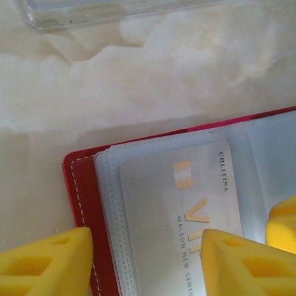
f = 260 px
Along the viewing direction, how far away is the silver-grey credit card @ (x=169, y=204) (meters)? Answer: 0.105 m.
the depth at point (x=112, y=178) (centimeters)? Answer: 9.8 cm.
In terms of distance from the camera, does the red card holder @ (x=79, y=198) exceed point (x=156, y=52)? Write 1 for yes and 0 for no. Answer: 0
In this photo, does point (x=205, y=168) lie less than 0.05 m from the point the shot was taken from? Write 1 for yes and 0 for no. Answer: 0
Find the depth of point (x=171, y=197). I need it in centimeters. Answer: 10.5 cm.
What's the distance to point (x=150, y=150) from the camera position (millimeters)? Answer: 104 mm.
